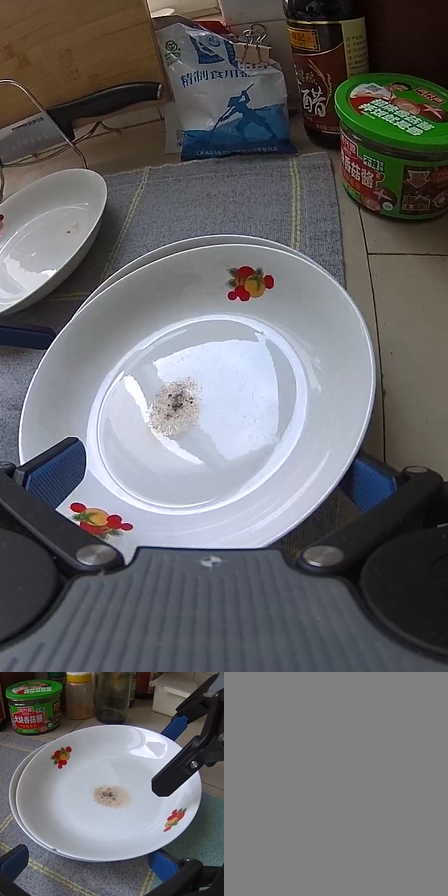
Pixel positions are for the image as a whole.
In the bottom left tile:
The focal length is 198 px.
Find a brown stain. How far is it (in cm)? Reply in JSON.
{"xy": [109, 794], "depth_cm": 20.2}
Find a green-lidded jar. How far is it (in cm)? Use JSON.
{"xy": [34, 707], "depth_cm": 29.2}
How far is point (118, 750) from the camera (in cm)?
23.3
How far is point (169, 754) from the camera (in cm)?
19.6
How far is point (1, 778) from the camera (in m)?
0.25
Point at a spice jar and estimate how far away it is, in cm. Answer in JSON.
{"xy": [79, 695], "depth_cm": 34.0}
